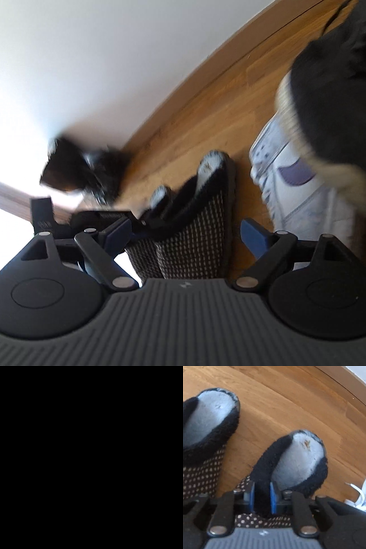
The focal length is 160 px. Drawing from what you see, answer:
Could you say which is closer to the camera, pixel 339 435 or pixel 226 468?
pixel 226 468

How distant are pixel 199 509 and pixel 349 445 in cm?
32.1

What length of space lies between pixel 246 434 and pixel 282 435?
6.3 cm

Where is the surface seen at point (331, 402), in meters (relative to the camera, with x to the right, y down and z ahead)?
(0.137, -0.128, 0.334)

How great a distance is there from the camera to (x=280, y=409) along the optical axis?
281mm

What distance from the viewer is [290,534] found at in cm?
6.1

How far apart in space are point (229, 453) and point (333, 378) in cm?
35.2

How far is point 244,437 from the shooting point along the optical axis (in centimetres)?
24.1

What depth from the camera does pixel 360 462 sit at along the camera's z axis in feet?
1.027

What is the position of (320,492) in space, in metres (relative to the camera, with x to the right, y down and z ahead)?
(0.080, 0.061, 0.258)

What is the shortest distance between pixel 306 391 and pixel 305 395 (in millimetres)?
14

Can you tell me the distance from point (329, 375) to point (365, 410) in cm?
14.5

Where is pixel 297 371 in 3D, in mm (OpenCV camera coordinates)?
(59, -207, 332)

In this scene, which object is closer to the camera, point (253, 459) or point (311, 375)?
point (253, 459)

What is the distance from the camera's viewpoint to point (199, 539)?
2.07 inches

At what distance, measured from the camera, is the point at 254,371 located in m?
0.290

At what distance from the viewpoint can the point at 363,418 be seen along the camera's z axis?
36.5cm

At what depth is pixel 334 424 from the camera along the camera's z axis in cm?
31.6

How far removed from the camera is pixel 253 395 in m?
0.271

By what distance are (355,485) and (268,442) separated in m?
0.200

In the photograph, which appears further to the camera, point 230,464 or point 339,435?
point 339,435
